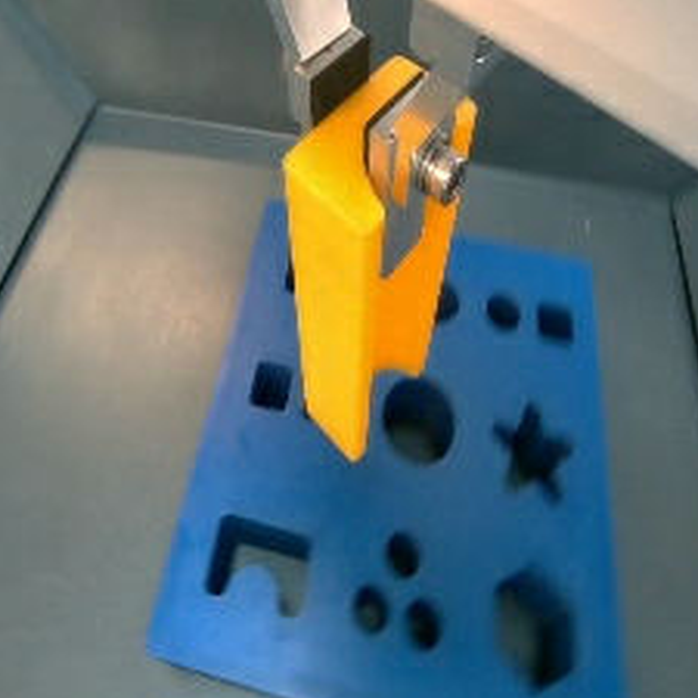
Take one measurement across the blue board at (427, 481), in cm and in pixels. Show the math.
Real size ≈ 22.7 cm
Edges: (201, 439), (610, 515)
Size in the image = sqrt((610 - 201)^2 + (515 - 439)^2) = 416 px
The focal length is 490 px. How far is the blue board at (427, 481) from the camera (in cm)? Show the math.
Distance from the camera = focal length * real size / size in the image = 490 * 22.7 / 416 = 26.7 cm
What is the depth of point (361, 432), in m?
0.179
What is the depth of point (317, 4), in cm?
12.3
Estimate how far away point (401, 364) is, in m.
0.205
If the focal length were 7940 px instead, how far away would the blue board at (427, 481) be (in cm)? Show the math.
Distance from the camera = focal length * real size / size in the image = 7940 * 22.7 / 416 = 433.3 cm
